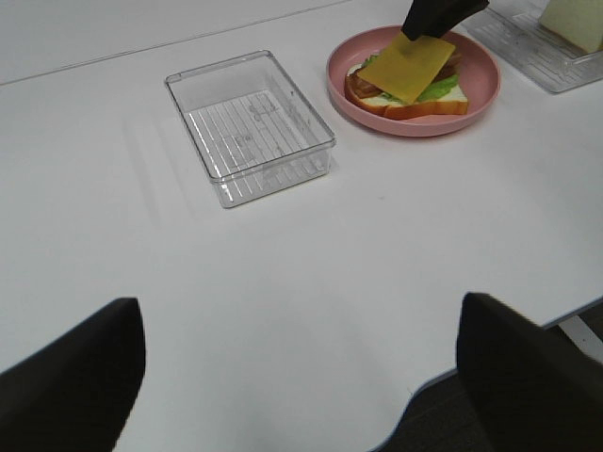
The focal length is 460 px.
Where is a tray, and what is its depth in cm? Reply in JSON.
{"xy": [262, 141], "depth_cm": 53.7}
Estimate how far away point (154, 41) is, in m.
0.687
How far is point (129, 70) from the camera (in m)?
0.641
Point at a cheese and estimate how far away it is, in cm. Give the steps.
Location: (407, 65)
Endpoints: (384, 90), (425, 35)
Size in the image = sqrt((425 - 384)^2 + (90 - 35)^2) = 69 px
True size ≈ 7.6 cm
Depth = focal length * true size / size in the image = 460 * 7.6 / 69 = 50.7 cm
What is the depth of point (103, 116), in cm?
57.6
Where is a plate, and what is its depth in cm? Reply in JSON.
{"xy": [480, 72], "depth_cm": 57.8}
